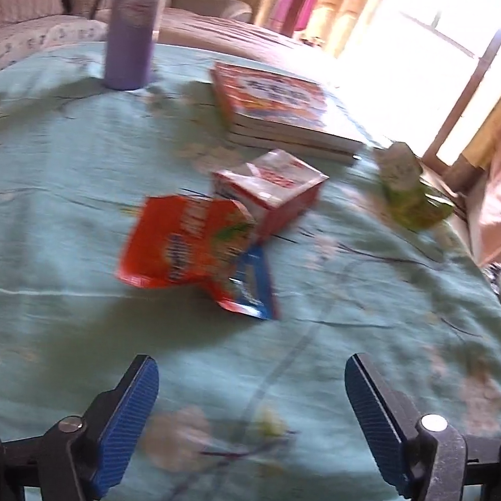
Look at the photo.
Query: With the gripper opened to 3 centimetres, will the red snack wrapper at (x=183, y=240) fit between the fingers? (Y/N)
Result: N
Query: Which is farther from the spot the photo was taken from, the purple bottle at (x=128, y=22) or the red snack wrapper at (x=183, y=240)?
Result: The purple bottle is further away.
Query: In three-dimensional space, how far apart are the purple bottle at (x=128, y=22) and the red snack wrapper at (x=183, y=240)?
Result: Straight line: 29.7 centimetres.
